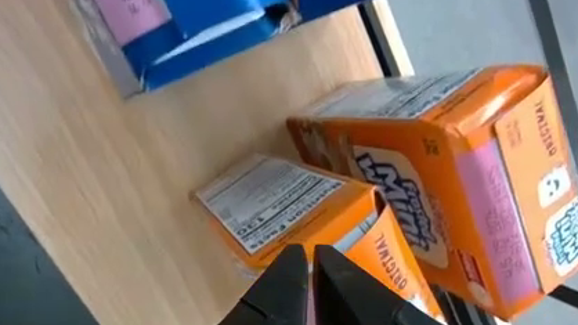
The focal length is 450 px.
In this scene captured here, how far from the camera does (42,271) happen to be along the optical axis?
24.1 centimetres

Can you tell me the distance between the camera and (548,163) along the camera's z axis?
13.7 centimetres

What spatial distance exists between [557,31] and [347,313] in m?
1.721

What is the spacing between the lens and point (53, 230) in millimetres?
202

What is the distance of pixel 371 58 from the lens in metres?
0.253

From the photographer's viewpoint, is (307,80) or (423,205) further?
(307,80)

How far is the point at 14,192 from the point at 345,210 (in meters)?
0.155

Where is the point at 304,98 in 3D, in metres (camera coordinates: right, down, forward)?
(0.008, -0.033, 0.241)

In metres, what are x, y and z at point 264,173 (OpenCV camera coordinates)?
(-0.010, 0.005, 0.184)

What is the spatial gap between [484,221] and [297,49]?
138 millimetres

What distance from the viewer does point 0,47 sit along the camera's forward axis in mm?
188

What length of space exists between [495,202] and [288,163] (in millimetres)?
77

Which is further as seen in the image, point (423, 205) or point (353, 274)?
point (423, 205)

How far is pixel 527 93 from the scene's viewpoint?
0.437ft

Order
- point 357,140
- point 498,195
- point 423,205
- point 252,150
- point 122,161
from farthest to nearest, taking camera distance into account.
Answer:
point 252,150 → point 122,161 → point 357,140 → point 423,205 → point 498,195

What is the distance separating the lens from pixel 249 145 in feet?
0.762

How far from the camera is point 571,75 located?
1.544 meters

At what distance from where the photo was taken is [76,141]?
0.202 metres

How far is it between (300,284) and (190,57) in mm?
53

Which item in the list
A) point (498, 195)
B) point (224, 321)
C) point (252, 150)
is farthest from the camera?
point (252, 150)

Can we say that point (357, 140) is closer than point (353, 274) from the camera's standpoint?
No

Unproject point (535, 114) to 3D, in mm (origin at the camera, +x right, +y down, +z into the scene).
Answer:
(71, -14, 133)

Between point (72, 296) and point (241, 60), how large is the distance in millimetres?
163
